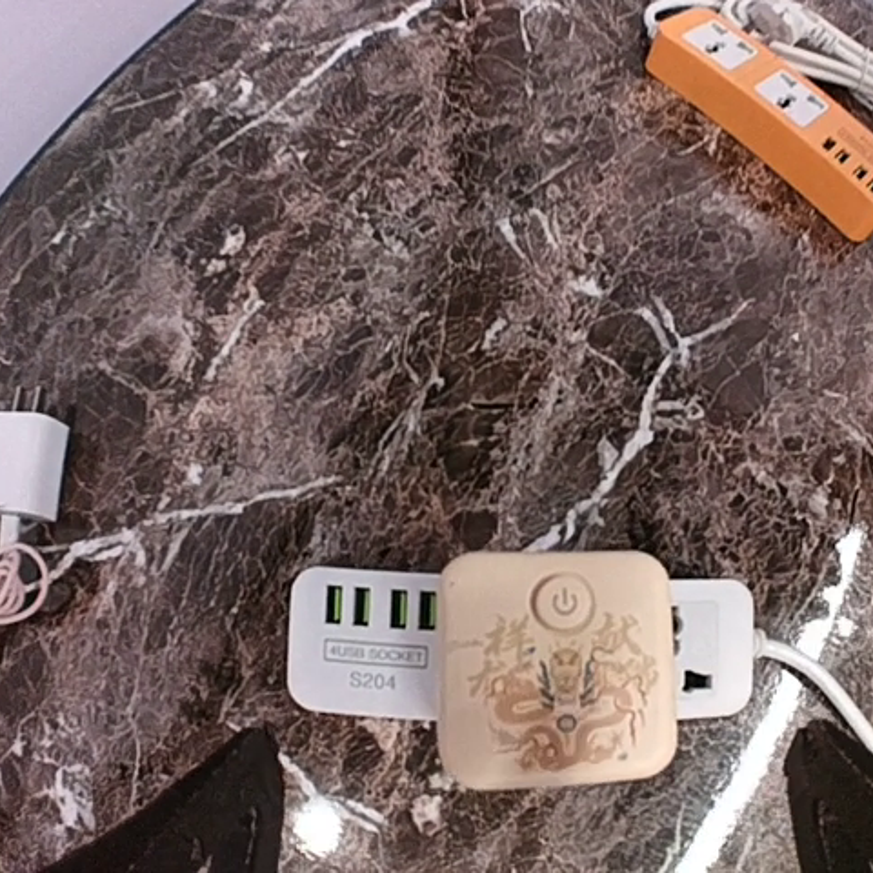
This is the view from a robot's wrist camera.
Q: To swap the socket and the orange power strip, which way should someone at the camera slide the orange power strip, right or left?
A: Left
Q: Which direction, right or left, must x grow across the image so that the orange power strip gets a smaller x than the white charger?
A: Left
